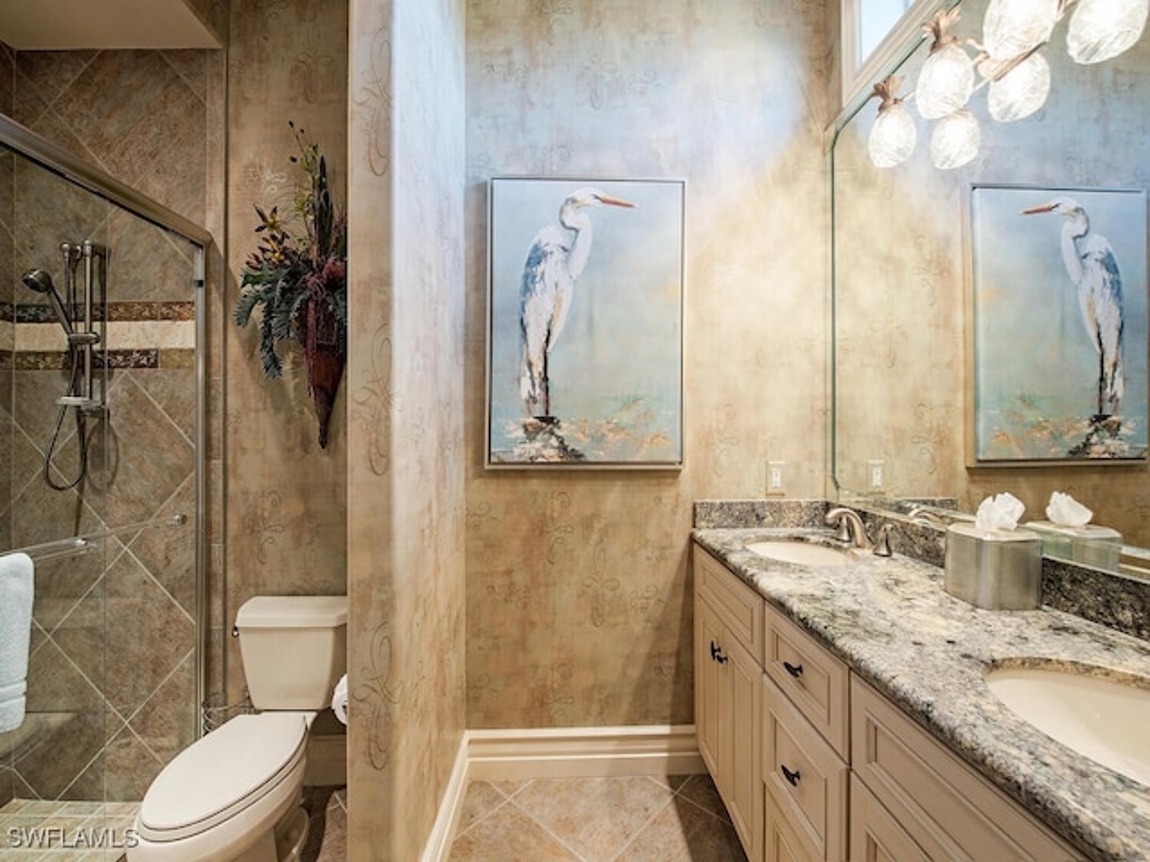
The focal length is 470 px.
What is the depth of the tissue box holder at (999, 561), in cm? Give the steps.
Edges: (944, 567), (1041, 567)
True span ≈ 20.5 cm
Span in the image = 1041 - 944 = 97 px
Distance from the camera = focal length * true span / span in the image = 470 * 20.5 / 97 = 99.3 cm
